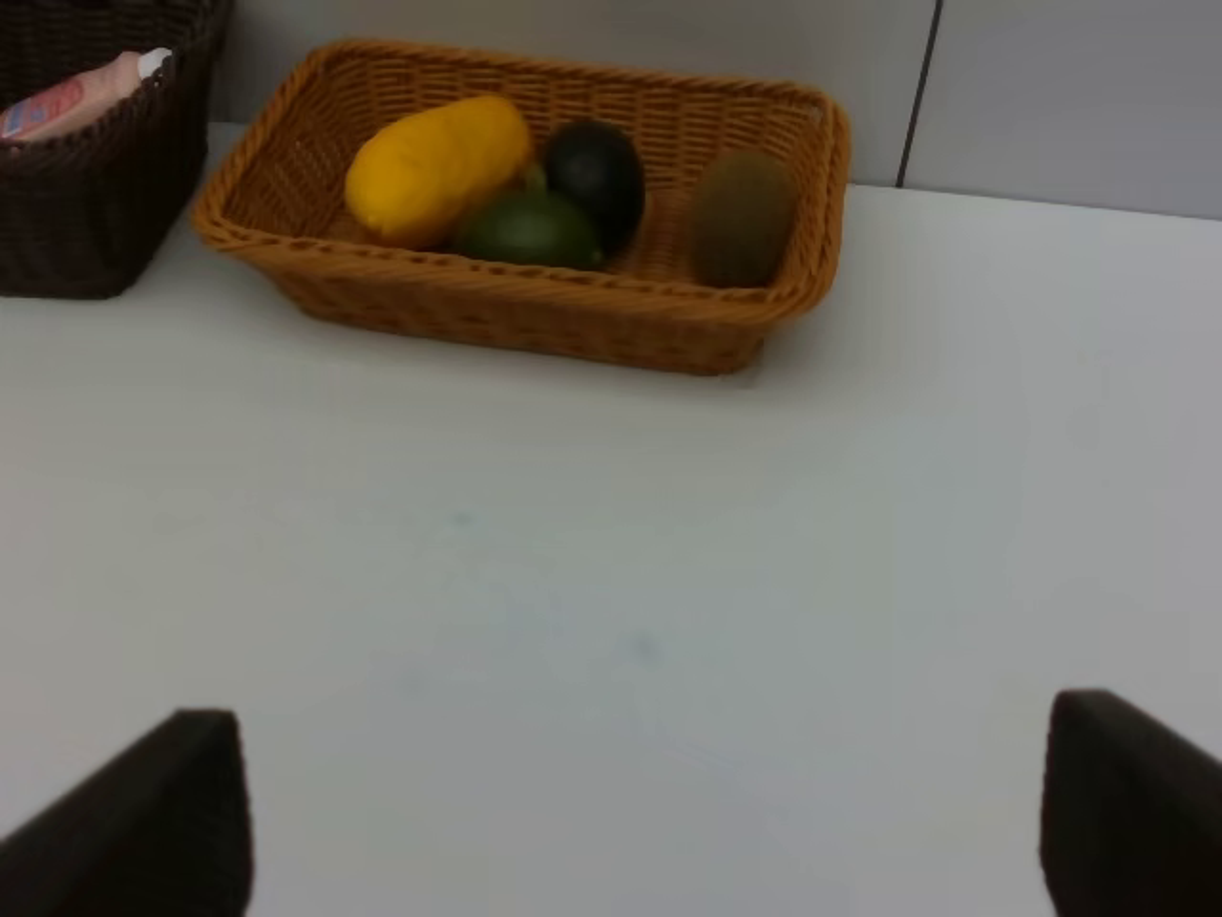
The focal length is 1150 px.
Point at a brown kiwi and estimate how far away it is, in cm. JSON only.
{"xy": [745, 201], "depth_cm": 56.0}
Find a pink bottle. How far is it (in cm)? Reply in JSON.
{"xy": [62, 109], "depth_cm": 60.7}
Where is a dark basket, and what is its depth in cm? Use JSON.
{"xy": [90, 199], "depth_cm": 54.0}
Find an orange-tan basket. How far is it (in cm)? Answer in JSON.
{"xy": [273, 211], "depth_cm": 58.1}
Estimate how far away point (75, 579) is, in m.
0.468
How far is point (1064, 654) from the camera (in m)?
0.445
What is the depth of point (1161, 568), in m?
0.475
